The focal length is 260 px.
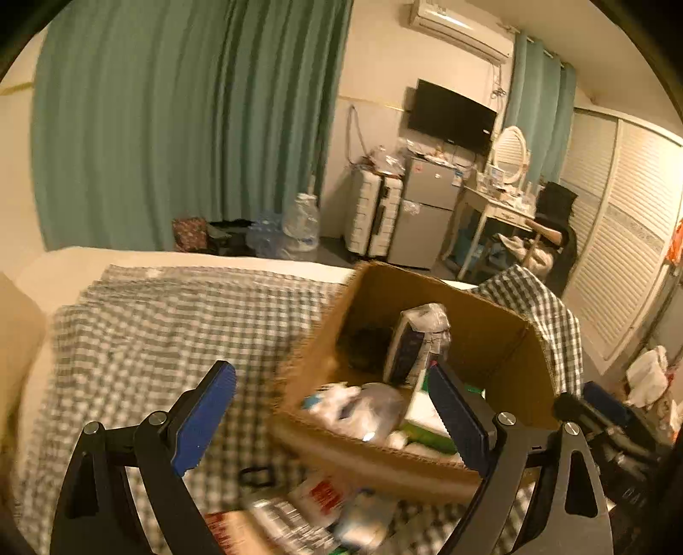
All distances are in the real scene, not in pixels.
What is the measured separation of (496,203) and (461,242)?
0.474 metres

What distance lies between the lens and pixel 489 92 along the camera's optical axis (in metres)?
1.408

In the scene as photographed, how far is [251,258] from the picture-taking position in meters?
0.545

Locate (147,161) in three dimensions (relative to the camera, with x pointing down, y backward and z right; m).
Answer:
(-0.650, -0.942, -0.909)

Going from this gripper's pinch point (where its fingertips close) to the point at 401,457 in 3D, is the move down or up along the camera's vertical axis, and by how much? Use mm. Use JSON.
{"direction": "down", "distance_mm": 79}

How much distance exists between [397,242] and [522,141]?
154.7 centimetres

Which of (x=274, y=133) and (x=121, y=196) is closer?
(x=121, y=196)

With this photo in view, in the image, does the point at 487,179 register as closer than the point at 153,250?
No

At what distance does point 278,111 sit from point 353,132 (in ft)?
1.940

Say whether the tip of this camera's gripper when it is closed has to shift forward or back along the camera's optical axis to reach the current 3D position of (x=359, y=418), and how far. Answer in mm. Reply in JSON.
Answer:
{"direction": "forward", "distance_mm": 135}

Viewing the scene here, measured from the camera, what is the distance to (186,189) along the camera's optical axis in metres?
1.550

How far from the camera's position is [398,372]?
12.80 inches

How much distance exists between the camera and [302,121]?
167.6cm

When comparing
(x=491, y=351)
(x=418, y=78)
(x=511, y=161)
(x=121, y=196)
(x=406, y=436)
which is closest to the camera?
(x=406, y=436)

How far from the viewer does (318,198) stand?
1.985 m

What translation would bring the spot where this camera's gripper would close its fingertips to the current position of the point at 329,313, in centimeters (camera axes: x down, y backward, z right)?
(-1.4, -12.8, -0.2)

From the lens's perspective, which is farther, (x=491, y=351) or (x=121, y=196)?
(x=121, y=196)

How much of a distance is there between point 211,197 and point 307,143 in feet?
2.895

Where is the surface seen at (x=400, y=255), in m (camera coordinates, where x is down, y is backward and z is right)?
(-0.270, -1.871, 0.503)

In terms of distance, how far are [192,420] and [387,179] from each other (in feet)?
5.570

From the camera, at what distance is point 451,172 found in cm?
153.5

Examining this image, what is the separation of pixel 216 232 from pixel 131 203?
2.934ft

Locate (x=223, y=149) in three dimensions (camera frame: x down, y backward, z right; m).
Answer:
(-1.128, -1.727, -0.854)

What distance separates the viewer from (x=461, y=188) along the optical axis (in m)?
1.854

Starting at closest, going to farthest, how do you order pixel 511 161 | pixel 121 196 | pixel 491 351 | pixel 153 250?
1. pixel 491 351
2. pixel 121 196
3. pixel 153 250
4. pixel 511 161

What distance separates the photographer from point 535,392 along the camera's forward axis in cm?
22.7

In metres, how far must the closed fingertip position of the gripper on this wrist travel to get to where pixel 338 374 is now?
0.247
